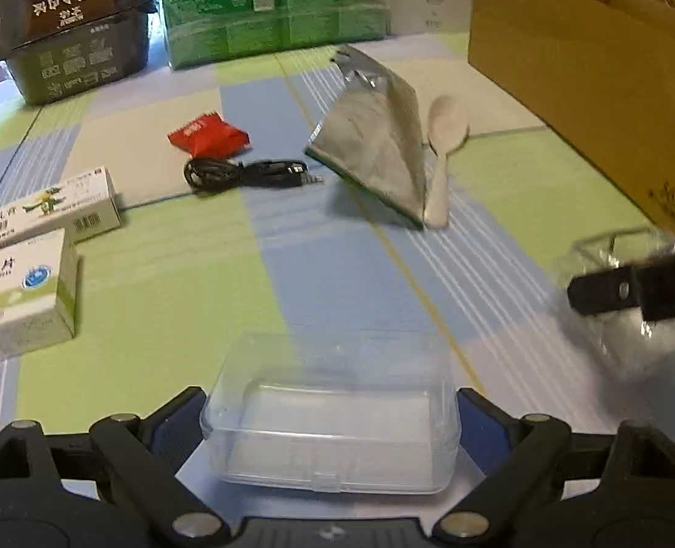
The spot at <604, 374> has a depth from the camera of 19.4cm.
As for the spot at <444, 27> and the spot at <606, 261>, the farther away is the spot at <444, 27>.
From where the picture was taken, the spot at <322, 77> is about 43.6cm away.
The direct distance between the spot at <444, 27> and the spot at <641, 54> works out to 37.3cm.
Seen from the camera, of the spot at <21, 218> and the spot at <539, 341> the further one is the spot at <21, 218>.
